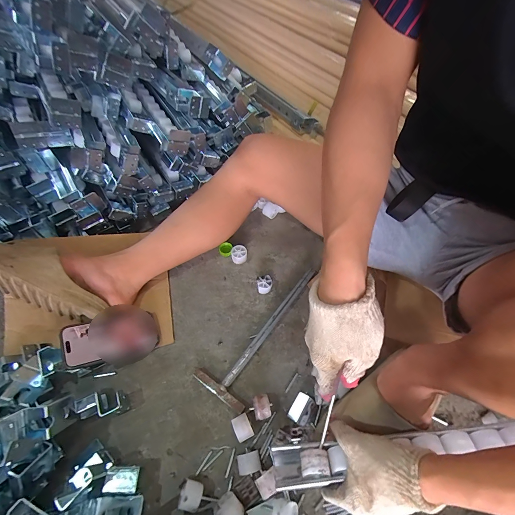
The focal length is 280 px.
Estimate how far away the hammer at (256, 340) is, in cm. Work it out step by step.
Opposite edges: (193, 376), (314, 271)
Real size across the view: about 30.7 cm
Size in the image = sqrt((314 - 193)^2 + (376 - 271)^2) = 160 px
Distance from the camera = focal length * real size / size in the image = 280 * 30.7 / 160 = 53.7 cm
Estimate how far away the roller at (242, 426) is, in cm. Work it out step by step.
Opposite edges: (237, 416), (247, 439)
Real size across the view: about 4.1 cm
Size in the image = sqrt((247 - 237)^2 + (439 - 416)^2) = 25 px
Distance from the camera = focal length * real size / size in the image = 280 * 4.1 / 25 = 45.9 cm
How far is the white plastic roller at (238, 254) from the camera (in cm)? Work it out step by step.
Opposite edges: (238, 244), (238, 264)
Real size across the view: about 4.4 cm
Size in the image = 264 - 244 = 20 px
Distance from the camera = focal length * real size / size in the image = 280 * 4.4 / 20 = 61.6 cm
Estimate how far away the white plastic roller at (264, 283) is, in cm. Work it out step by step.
Opposite edges: (265, 275), (265, 294)
Real size across the view: about 4.0 cm
Size in the image = 294 - 275 = 19 px
Distance from the camera = focal length * real size / size in the image = 280 * 4.0 / 19 = 58.9 cm
